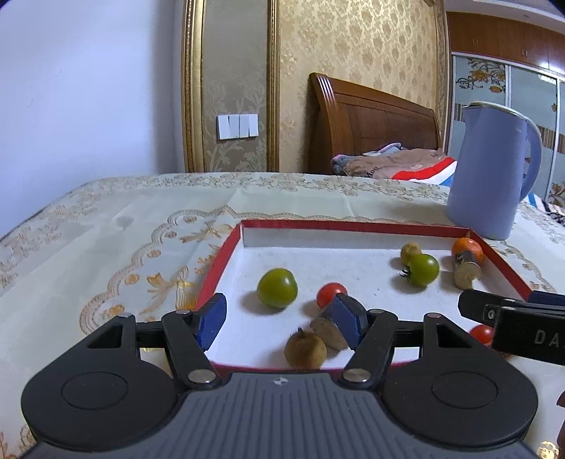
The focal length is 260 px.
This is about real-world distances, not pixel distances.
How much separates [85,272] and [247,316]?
21.4cm

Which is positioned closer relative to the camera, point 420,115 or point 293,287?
point 293,287

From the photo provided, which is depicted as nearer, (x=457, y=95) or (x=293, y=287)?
(x=293, y=287)

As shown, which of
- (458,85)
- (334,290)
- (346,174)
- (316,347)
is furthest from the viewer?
(458,85)

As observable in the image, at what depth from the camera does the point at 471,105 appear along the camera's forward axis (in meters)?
0.334

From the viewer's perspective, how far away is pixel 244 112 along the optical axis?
936 mm

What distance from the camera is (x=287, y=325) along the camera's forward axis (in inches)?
8.38

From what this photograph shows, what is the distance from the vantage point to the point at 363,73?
4.449ft

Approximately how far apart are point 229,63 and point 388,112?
1.152 meters

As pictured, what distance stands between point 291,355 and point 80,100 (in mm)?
925

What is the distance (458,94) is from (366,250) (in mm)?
3781

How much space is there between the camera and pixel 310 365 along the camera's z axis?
157 millimetres

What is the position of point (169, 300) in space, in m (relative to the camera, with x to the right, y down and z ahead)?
(-0.102, 0.061, 0.225)

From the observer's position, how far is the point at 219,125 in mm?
879

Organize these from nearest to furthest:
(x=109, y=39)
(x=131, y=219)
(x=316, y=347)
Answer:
(x=316, y=347)
(x=131, y=219)
(x=109, y=39)

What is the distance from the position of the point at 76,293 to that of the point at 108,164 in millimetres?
699

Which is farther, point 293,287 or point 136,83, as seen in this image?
point 136,83

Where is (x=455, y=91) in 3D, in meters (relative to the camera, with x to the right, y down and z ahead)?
(2.399, -1.949, 2.622)

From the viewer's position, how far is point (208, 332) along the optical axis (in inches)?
4.13

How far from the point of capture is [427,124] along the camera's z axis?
6.510 ft

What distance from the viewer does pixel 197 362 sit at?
2.57 inches

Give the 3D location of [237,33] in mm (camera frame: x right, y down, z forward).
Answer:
(-160, -758, 772)

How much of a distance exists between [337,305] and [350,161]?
44.44 inches
